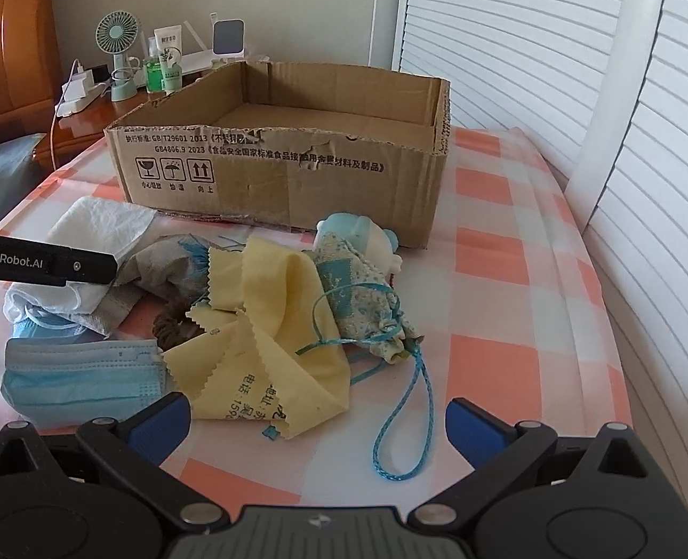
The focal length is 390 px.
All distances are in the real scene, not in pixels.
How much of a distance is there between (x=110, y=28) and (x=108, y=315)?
2.589 feet

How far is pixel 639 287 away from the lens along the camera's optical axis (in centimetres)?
30.8

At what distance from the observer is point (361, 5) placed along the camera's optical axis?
0.876 meters

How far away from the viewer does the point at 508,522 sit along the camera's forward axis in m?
0.050

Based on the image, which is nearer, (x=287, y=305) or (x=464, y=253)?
(x=287, y=305)

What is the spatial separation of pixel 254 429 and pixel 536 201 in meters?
0.334

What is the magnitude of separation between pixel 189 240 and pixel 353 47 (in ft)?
3.140

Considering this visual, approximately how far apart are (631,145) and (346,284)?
0.325 metres

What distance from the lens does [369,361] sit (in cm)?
21.2

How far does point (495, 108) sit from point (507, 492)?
64.9 centimetres

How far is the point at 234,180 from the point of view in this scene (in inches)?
10.52

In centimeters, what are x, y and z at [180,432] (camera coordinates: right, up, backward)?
(-5.1, -4.8, -11.1)

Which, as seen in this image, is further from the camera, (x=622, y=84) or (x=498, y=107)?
(x=498, y=107)

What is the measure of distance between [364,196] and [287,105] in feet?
0.917

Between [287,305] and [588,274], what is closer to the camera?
[287,305]

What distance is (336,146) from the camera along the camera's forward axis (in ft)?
0.774

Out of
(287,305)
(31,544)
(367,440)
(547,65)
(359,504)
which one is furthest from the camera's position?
(547,65)

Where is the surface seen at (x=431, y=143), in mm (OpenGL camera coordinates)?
(95, 148, -408)

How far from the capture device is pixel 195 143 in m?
0.251

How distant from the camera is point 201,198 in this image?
284 mm

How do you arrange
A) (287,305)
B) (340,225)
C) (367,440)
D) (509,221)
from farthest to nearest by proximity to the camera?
(509,221) > (340,225) > (287,305) > (367,440)

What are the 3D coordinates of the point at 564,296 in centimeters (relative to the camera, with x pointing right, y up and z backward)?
(16.2, -1.0, -26.0)

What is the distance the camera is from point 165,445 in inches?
3.95
